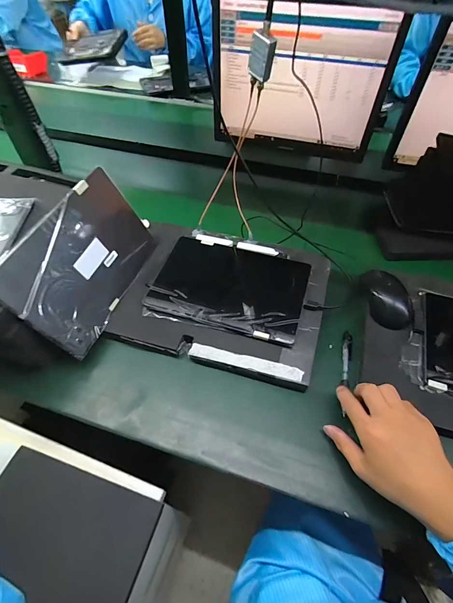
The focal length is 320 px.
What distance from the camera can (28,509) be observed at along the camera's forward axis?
1.525ft

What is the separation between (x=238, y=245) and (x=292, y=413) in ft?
1.012

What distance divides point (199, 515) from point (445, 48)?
1.214 metres

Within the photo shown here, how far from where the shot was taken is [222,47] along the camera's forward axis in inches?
25.66

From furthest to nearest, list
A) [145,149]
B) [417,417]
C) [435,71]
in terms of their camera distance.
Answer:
[145,149] → [435,71] → [417,417]

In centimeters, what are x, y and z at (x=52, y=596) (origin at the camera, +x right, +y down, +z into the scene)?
(-22.7, 38.5, 41.5)

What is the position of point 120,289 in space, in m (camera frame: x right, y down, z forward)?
(-0.181, -0.021, 0.539)

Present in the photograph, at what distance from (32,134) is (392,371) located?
69.7cm

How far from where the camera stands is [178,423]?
45.5 centimetres

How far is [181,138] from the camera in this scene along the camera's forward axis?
45.73 inches

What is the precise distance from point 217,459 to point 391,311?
1.125ft

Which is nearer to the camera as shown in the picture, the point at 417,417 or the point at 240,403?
the point at 417,417

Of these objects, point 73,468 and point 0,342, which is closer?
point 0,342

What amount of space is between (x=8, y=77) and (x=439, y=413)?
0.785m

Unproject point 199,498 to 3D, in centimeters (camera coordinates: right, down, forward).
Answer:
(-8.0, 58.7, 94.4)

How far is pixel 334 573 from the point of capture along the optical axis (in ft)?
1.454

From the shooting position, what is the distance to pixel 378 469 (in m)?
0.350

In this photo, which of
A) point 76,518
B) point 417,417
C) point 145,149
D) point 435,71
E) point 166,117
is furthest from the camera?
point 166,117

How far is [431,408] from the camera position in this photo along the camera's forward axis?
42.5 cm

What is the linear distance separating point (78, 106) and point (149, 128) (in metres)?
0.239

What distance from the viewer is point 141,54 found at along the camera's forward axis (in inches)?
53.32

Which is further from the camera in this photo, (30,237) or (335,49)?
(335,49)

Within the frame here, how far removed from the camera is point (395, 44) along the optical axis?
559 millimetres
